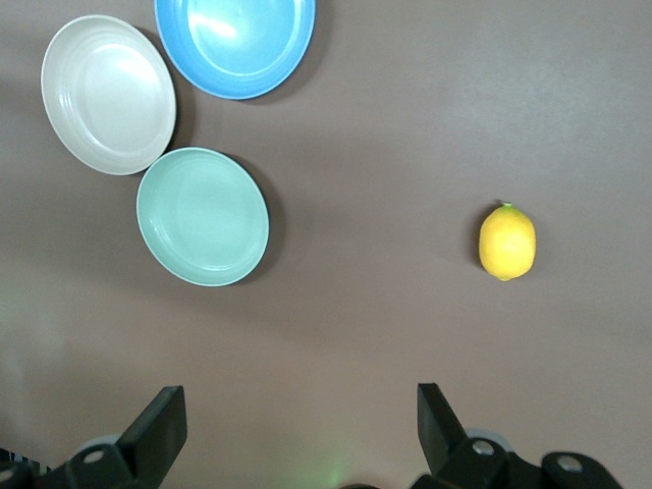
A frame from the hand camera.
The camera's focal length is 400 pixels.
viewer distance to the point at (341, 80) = 478mm
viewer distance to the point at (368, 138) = 493mm
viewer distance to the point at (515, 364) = 542mm
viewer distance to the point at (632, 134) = 433mm
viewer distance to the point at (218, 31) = 482mm
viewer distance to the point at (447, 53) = 447mm
